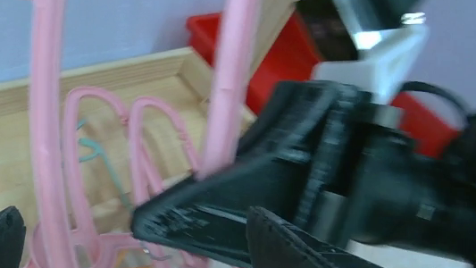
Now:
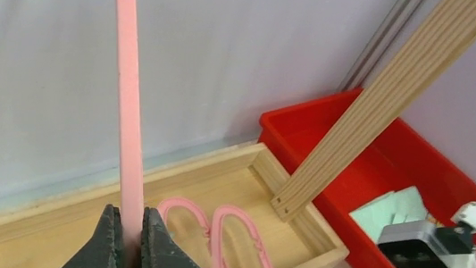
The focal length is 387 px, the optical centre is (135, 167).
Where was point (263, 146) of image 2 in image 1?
[190, 49]
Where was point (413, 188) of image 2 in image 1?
hidden
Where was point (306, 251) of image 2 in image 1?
hidden
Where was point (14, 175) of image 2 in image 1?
out of view
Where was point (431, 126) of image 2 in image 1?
hidden
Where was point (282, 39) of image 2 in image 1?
out of view
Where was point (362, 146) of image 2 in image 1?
[285, 8]
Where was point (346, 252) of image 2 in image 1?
hidden
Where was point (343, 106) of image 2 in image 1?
hidden
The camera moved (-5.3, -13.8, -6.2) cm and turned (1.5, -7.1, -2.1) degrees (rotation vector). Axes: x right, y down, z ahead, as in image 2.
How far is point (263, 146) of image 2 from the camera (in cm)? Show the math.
Match in image 1: (190, 49)
Lens distortion: small
Without the rotation = (190, 49) rotated by (-1.5, 7.1, 2.1) degrees = (244, 60)
Parallax in y = 60 − 146 = -86 px
Pixels from centre = 60 − 167 = -107 px
Depth = (focal length × move down − pixels from centre × move ahead) / parallax = (387 × (-13.8) − (-107) × (-6.2)) / (-86) = (-5340.6 − 663.4) / (-86) = -6004 / (-86) = 69.8 cm
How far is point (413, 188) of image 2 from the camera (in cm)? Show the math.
Match in image 1: hidden, so can't triangulate
Depth ≈ 71.3 cm
